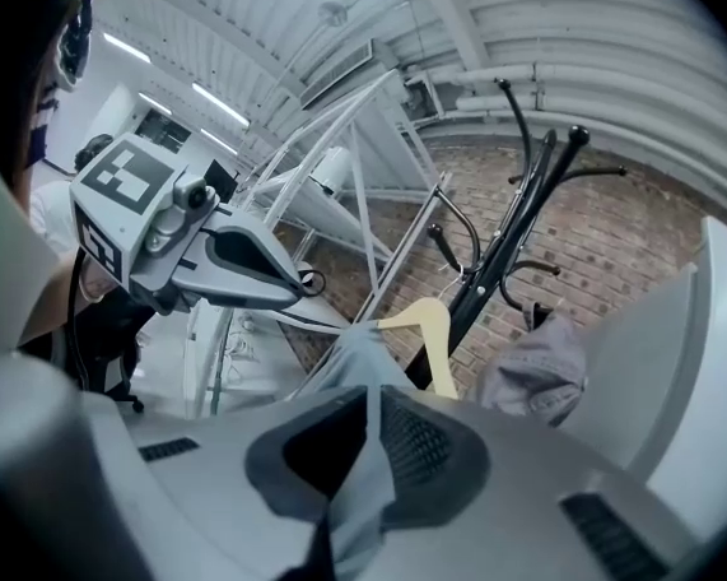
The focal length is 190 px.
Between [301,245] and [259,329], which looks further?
[301,245]

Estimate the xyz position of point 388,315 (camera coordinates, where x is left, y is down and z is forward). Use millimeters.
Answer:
(-129, 127, 964)

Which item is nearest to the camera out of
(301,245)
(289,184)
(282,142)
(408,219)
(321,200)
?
(289,184)

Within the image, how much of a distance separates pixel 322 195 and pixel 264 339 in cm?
94.1

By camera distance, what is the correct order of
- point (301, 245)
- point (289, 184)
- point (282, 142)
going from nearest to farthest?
point (289, 184), point (301, 245), point (282, 142)

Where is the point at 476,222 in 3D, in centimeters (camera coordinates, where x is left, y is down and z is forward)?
(-54.6, -33.1, 81.3)

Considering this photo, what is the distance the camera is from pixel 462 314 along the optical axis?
0.287m

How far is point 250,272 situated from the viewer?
0.139m

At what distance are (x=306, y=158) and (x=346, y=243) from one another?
0.734 metres

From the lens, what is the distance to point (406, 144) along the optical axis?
700 millimetres

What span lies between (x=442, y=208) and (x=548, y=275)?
0.625 meters

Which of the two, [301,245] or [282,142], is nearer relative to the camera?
[301,245]

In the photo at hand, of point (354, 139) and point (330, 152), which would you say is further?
point (330, 152)

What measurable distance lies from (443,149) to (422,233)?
717mm

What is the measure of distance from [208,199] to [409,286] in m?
0.892

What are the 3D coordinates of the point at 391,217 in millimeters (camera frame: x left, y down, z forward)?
(-176, -468, 1172)

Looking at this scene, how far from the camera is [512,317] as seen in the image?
61.4 centimetres

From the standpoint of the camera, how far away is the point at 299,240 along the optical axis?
1696mm

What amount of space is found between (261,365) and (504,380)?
1.035 meters

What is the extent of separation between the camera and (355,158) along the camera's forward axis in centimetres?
58.2

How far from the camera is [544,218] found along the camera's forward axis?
612 millimetres

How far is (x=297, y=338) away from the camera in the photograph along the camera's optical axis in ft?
4.444

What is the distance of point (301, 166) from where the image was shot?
495 millimetres
